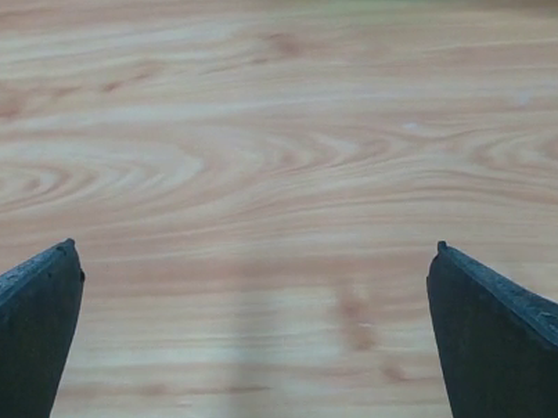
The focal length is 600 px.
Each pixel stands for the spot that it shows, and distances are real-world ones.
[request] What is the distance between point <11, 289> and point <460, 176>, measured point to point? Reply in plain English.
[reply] The real-world distance between point <11, 289> and point <460, 176> is approximately 264mm.
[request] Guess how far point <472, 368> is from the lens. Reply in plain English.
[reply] The z-distance from the camera to point <472, 368> is 121mm.
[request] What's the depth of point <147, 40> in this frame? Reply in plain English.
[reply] The camera depth at point <147, 40> is 390mm.
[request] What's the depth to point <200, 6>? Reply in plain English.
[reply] Point <200, 6> is at a depth of 399mm.
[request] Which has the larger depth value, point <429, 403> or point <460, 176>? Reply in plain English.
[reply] Ranking point <429, 403> and point <460, 176> by depth, the farther comes out as point <460, 176>.
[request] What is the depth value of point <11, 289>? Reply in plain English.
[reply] The distance between the lens and point <11, 289> is 107mm.
